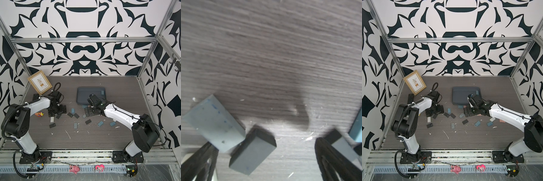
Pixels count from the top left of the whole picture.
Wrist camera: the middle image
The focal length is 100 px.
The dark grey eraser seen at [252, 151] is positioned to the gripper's left.
